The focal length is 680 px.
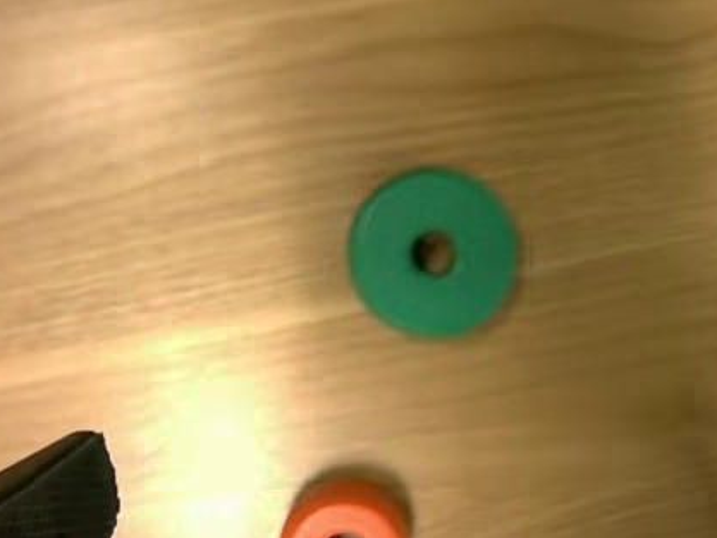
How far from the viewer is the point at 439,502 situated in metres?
0.244

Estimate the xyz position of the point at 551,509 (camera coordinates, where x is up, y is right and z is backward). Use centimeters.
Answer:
(-8.9, 7.1, -24.4)

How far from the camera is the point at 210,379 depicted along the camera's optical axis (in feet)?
0.796

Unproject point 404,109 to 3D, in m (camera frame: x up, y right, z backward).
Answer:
(0.057, 0.017, -0.238)

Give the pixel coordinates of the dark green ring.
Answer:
(471, 282)

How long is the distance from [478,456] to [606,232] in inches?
3.70

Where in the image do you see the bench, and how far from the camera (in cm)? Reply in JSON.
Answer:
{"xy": [181, 227], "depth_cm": 24.0}

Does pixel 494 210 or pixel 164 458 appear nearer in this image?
pixel 494 210

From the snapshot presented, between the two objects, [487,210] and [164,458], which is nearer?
[487,210]

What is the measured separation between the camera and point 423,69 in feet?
0.780

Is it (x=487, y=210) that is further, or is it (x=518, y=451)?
(x=518, y=451)

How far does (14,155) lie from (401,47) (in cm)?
13.8

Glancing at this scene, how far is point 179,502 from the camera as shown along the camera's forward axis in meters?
0.244

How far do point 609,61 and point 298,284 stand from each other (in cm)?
14.0

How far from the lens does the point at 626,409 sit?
243 millimetres

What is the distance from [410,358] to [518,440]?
5.0 centimetres

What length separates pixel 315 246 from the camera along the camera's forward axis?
0.241m

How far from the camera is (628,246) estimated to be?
0.241m

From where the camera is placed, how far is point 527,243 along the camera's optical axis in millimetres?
241
